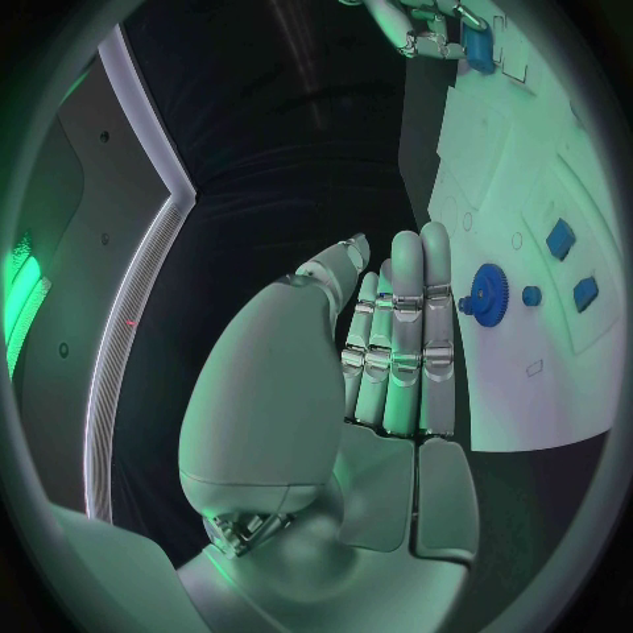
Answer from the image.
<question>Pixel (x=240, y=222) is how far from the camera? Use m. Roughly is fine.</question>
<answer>Maybe 0.99 m.</answer>
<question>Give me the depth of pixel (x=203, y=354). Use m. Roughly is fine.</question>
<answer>About 0.76 m from the camera.</answer>
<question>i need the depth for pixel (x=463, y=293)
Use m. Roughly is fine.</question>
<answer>The depth is 0.23 m.</answer>
